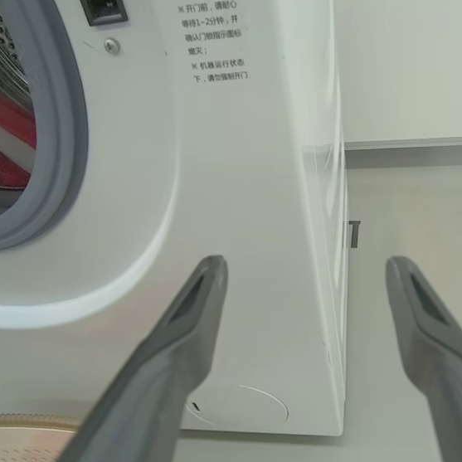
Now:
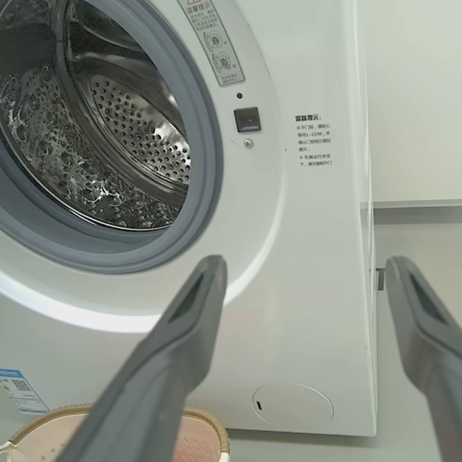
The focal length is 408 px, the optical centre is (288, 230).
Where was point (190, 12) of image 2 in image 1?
out of view
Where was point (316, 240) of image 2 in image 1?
[238, 204]
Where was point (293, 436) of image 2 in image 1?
[243, 433]
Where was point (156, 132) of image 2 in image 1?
hidden
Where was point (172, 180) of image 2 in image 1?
hidden
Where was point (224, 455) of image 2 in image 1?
out of view
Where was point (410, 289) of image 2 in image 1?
on the gripper
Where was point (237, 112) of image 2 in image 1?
out of view
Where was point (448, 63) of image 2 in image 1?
out of view
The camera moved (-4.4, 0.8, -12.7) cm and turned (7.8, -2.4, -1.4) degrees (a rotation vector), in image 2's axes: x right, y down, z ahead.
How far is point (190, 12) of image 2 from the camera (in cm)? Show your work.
Same point in image 1: out of view, so can't triangulate
Depth by eye ≈ 30.0 cm
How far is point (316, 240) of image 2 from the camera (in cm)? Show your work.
Same point in image 1: (238, 204)
Lens distortion: small
With the camera's turn undone = (238, 204) rotated by (-7.8, 2.4, 1.4) degrees = (255, 259)
Shift in x = 255 − 316 = -61 px
Pixels from centre = 255 − 288 = -33 px
Depth = (focal length × move right − pixels from centre × move ahead) / shift = (408 × (-4.4) − (-33) × (-12.7)) / (-61) = (-1795.2 − 419.1) / (-61) = -2214.3 / (-61) = 36.3 cm
